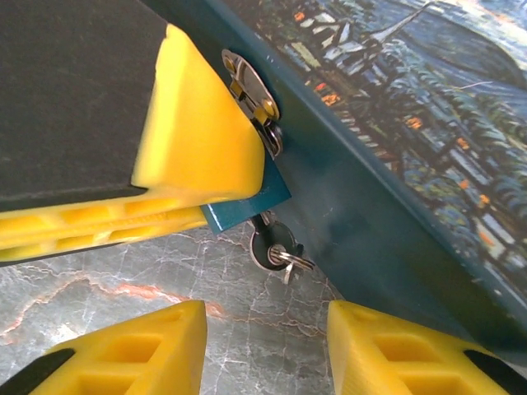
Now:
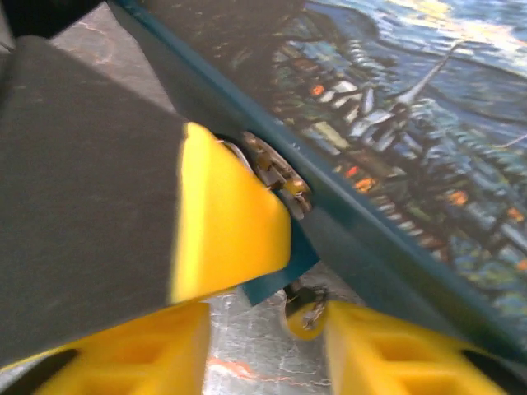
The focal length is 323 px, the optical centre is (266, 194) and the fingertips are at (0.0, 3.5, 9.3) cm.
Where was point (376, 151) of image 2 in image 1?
[345, 74]
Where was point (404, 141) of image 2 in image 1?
[372, 70]
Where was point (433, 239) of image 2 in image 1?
[386, 152]
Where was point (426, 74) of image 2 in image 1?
[400, 20]
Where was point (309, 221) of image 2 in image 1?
[282, 159]
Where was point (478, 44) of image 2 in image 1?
[449, 5]
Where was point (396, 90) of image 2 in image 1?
[371, 29]
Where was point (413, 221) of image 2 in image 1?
[370, 136]
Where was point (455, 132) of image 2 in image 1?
[419, 70]
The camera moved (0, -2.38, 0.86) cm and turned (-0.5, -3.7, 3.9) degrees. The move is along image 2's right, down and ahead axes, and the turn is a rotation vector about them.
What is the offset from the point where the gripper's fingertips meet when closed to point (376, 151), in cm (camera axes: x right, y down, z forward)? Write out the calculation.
Same point in image 1: (345, 74)
Lens distortion: small
Corrected for the turn = (345, 74) rotated by (0.5, 3.7, -3.9) degrees = (359, 63)
Disparity in y = 63 − 151 = -88 px
Pixels from centre = 63 − 194 = -131 px
Depth = (focal length × move down − pixels from centre × move ahead) / disparity = (323 × (-2.38) − (-131) × 0.86) / (-88) = (-768.74 − (-112.66)) / (-88) = -656.08 / (-88) = 7.5 cm
Right of the camera = (x − centre x) × depth / focal length = (376 − 266) × 7.5 / 323 = 2.6 cm
Down from the camera = (y − centre y) × depth / focal length = (151 − 194) × 7.5 / 323 = -1.0 cm
From the fingertips = (right, down, depth) − fingertips = (2.6, -1.0, 7.5) − (0.0, 3.5, 9.3) = (2.6, -4.5, -1.8) cm
Between the fingers? no
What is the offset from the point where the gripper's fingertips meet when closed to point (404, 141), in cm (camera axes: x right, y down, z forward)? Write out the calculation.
Same point in image 1: (372, 70)
Lens distortion: small
Corrected for the turn = (372, 70) rotated by (0.5, 3.7, -3.9) degrees = (387, 56)
Disparity in y = 56 − 141 = -85 px
Pixels from centre = 56 − 194 = -138 px
Depth = (focal length × move down − pixels from centre × move ahead) / disparity = (323 × (-2.38) − (-138) × 0.86) / (-85) = (-768.74 − (-118.68)) / (-85) = -650.06 / (-85) = 7.6 cm
Right of the camera = (x − centre x) × depth / focal length = (404 − 266) × 7.6 / 323 = 3.2 cm
Down from the camera = (y − centre y) × depth / focal length = (141 − 194) × 7.6 / 323 = -1.2 cm
From the fingertips = (right, down, depth) − fingertips = (3.2, -1.2, 7.6) − (0.0, 3.5, 9.3) = (3.2, -4.7, -1.7) cm
Between the fingers? no
